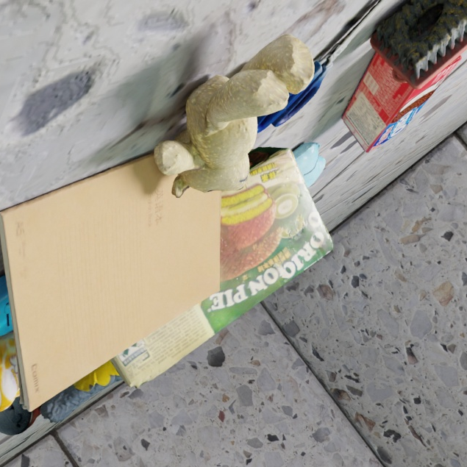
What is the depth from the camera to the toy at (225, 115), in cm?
42.0
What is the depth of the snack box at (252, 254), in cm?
62.8
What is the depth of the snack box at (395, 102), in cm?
71.8
